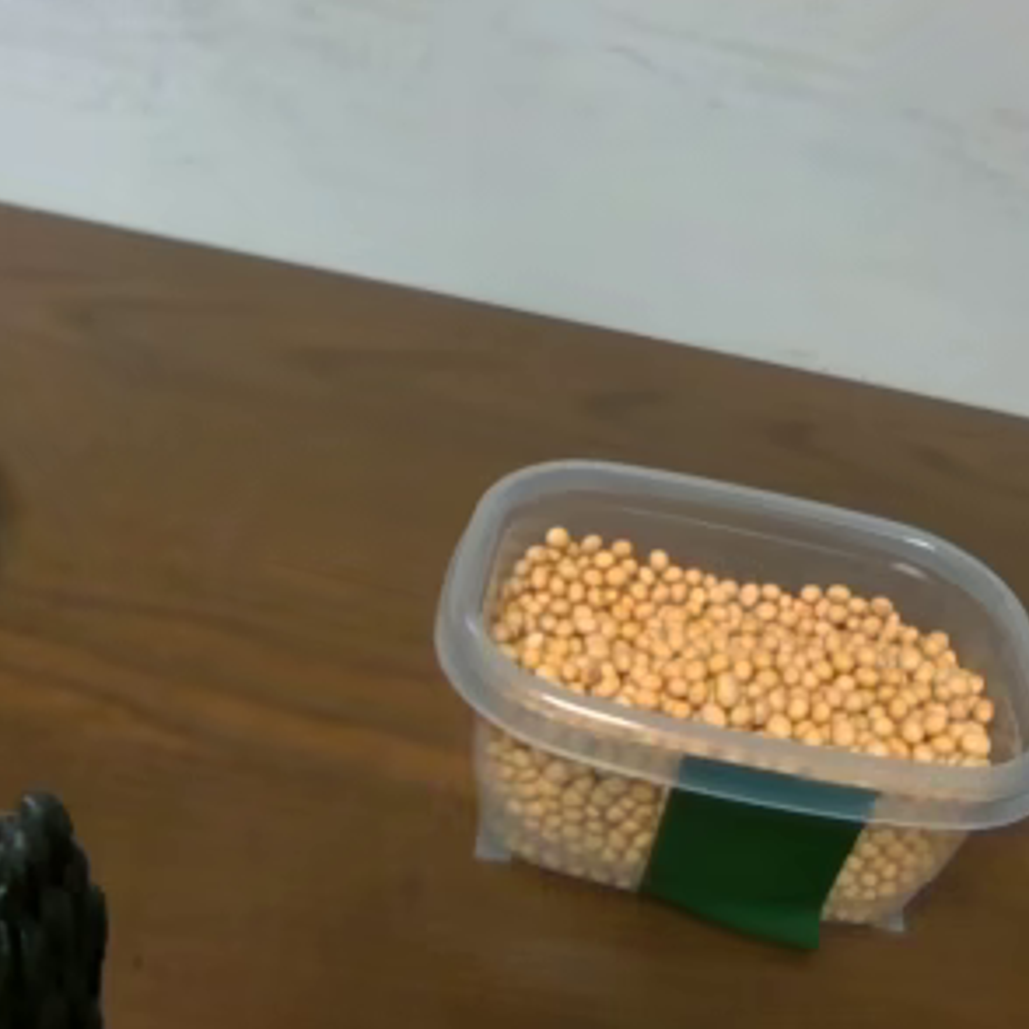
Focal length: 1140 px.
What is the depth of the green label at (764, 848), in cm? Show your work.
True size ≈ 4.6 cm
Edge pixels: (662, 816), (839, 872)
Size in the image = sqrt((839 - 662)^2 + (872 - 816)^2) = 186 px
Distance = focal length * true size / size in the image = 1140 * 4.6 / 186 = 28.2 cm
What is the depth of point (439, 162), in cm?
57.5
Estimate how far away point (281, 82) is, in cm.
55.5
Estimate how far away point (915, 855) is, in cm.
27.6
